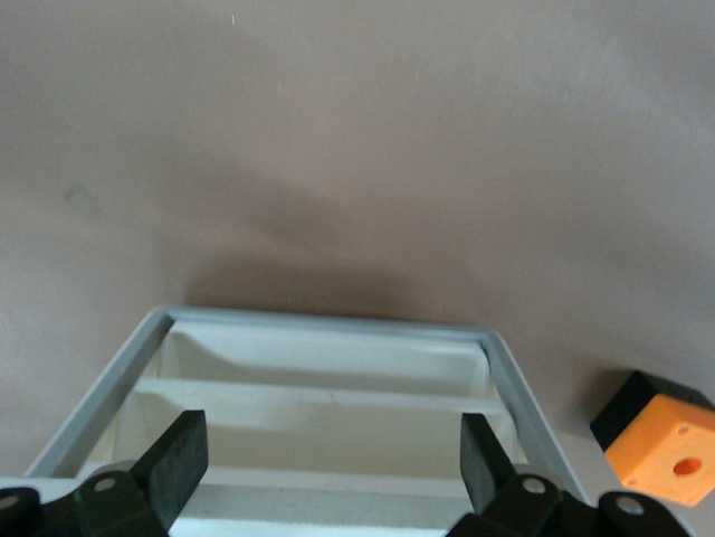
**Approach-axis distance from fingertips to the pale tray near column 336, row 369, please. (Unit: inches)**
7.6 in

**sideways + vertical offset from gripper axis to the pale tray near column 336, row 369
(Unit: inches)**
left 0.4 in, down 1.4 in

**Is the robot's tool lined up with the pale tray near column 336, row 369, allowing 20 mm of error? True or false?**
false

